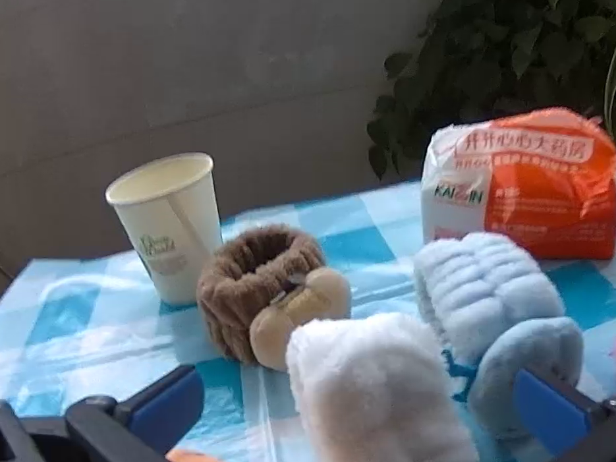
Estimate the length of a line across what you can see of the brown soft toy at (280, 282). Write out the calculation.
Physical span ≈ 7.5 cm
Opposite edges: (213, 342), (320, 248)
Span in pixels = √((320 − 213)² + (342 − 248)²) = 142 px
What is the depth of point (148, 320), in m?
0.296
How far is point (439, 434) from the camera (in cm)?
15.0
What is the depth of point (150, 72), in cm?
79.0
